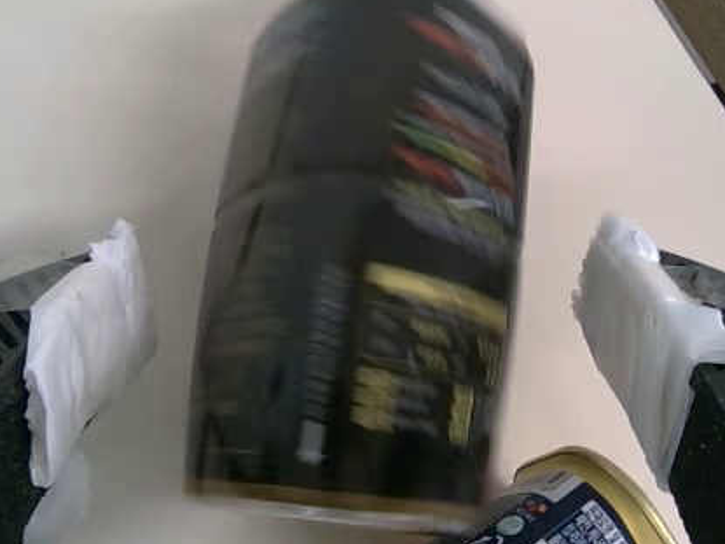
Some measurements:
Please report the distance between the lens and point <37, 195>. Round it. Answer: That's 19 cm.
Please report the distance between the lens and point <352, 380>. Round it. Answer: That's 10 cm.
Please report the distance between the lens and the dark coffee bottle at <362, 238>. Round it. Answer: That's 11 cm.
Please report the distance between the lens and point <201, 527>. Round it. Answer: That's 17 cm.
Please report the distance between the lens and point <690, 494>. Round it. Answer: That's 8 cm.
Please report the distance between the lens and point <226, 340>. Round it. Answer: That's 11 cm.
